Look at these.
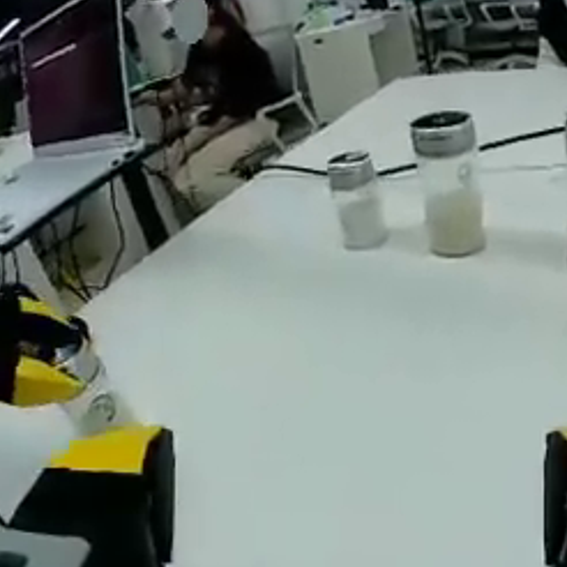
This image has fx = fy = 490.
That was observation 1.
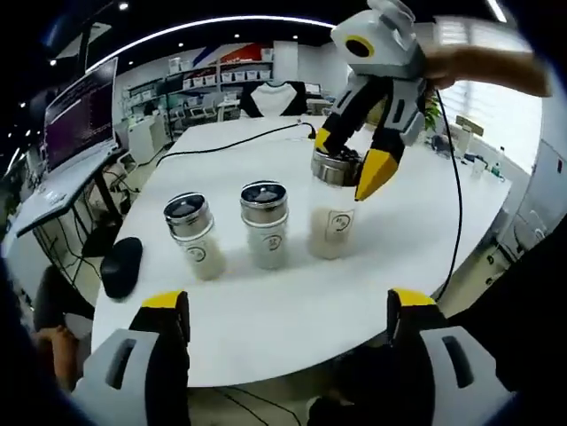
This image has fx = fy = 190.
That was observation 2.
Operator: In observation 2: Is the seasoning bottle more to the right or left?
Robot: Left.
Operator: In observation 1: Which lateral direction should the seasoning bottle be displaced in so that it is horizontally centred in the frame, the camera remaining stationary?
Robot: Left.
